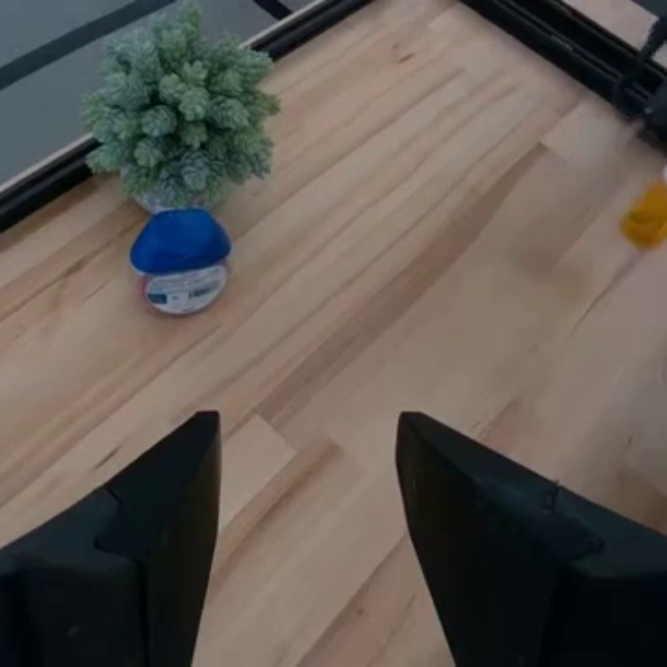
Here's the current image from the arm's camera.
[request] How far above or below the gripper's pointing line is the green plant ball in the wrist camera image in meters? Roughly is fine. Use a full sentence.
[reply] The up/down move of the end effector in its own frame that lines it up with the green plant ball is 0.06 m up.
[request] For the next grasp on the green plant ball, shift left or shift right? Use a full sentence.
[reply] The lateral correction needed for the green plant ball is to the left.
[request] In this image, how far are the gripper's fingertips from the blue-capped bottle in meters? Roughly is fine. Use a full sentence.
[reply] The gap between the jaw tips and the blue-capped bottle is about 0.32 m.
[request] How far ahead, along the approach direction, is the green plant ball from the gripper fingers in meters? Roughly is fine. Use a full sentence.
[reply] The green plant ball lies ahead of the gripper tips, along the gripper axis, by 0.34 m.
